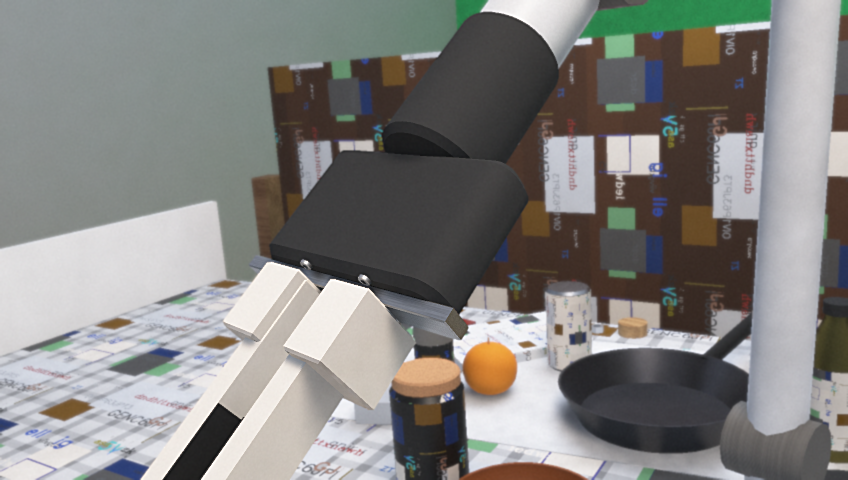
1. Is the spot at pixel [678, 338] located more distant from the camera compared to the pan @ [658, 394]? Yes or no?
yes
2. farther from camera: the cylinder @ [632, 328] or the jar @ [429, 421]? Tell me briefly.
I'd go with the cylinder.
3. Can you estimate how far the cylinder @ [632, 328] is from the pan @ [658, 394]? Tell me briefly.
About 8.9 in apart.
4. What's the range from the camera to the can @ [568, 323]? Tell me briefly.
Its depth is about 41.8 in.
5. Could you check which is nearer to the camera, the spot at pixel [499, 49] or the spot at pixel [503, 470]? Tell me briefly.
The spot at pixel [499, 49], it seems.
6. Report the depth value at the spot at pixel [830, 422]. Tell me briefly.
I'd say 31.1 in.
